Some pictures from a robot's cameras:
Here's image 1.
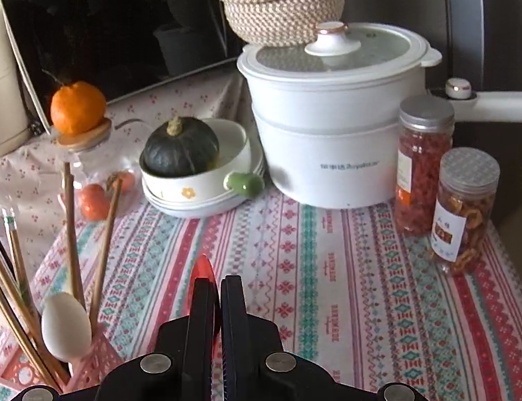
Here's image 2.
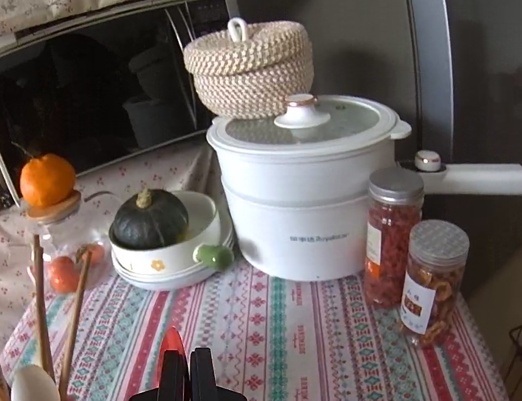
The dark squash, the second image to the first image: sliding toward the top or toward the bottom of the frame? toward the top
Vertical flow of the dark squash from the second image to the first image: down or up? up
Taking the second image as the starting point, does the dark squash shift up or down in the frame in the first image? up
